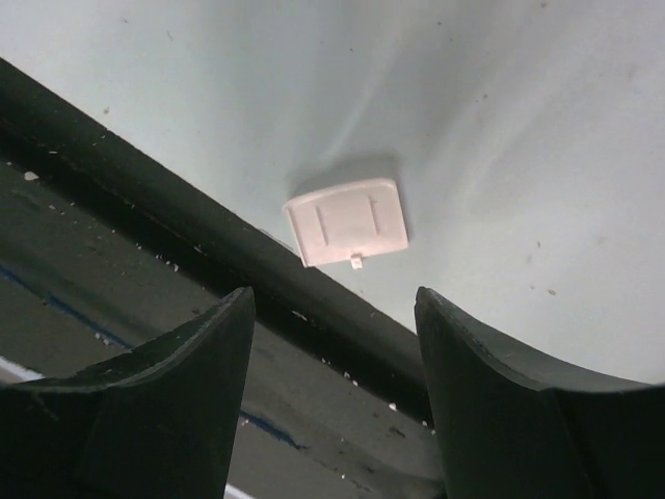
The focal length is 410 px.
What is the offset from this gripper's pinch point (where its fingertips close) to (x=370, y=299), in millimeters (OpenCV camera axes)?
(17, 6, 45)

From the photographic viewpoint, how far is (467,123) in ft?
0.514

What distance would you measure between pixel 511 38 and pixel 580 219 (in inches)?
3.03

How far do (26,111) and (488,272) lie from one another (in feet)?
0.748

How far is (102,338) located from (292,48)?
0.592 feet

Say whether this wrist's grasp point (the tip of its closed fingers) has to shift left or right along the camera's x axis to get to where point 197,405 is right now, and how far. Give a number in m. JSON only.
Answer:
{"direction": "left", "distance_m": 0.030}

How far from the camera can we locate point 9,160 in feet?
0.614

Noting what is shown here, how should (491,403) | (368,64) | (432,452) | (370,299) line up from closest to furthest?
(491,403) → (368,64) → (370,299) → (432,452)

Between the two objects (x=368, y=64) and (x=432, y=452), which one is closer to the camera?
(x=368, y=64)

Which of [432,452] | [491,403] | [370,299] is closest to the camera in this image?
[491,403]

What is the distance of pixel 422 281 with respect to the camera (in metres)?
0.187

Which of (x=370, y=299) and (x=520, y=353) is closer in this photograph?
(x=520, y=353)

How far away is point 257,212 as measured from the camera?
18.3 centimetres

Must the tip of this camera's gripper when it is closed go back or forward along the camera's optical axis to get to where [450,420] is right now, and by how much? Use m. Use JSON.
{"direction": "back", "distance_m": 0.044}

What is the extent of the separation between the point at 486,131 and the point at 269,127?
3.41 inches

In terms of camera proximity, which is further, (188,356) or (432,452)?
(432,452)

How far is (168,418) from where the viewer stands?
76mm

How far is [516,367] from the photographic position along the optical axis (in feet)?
0.256

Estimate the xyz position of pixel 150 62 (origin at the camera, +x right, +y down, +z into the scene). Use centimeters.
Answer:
(-7.5, -7.6, 16.2)

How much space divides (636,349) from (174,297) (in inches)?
8.85

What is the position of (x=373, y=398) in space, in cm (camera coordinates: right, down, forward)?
(2.0, 7.9, 21.8)

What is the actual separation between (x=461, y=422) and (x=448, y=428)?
14 mm

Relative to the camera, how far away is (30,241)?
0.664ft

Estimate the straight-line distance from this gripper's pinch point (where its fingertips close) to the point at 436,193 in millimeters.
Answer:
63

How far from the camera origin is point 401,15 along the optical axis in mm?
145

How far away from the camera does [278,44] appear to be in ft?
0.504

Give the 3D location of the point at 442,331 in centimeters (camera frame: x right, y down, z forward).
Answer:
(2.9, 2.2, 11.3)
